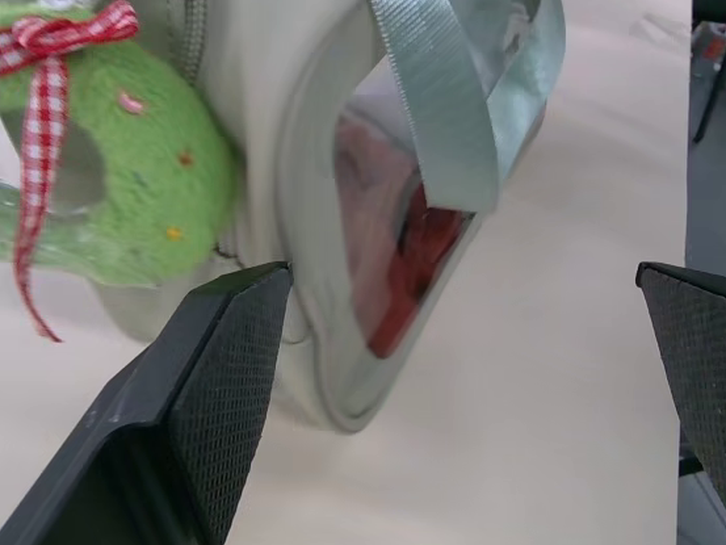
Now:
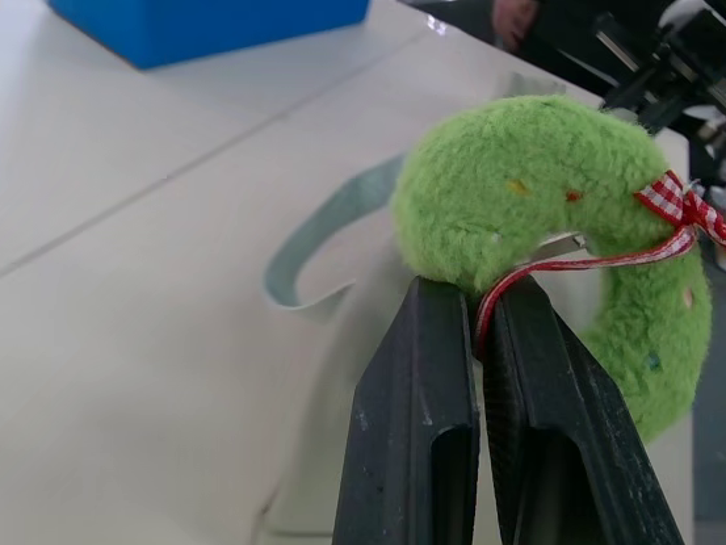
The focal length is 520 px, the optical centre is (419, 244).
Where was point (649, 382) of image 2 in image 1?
moved
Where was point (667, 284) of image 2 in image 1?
moved
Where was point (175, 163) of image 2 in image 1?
hidden
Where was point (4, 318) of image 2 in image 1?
out of view
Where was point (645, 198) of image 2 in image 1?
moved
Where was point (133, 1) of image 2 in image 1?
out of view
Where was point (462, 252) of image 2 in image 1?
moved
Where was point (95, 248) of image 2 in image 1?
hidden
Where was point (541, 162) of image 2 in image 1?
moved
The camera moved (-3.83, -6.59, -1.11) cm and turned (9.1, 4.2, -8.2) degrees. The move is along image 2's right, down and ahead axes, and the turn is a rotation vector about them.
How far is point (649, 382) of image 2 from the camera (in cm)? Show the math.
Same point in image 1: it moved, so can't triangulate
Depth: about 9.5 cm
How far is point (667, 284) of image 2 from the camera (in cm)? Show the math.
Same point in image 1: it moved, so can't triangulate
Depth: about 9.4 cm
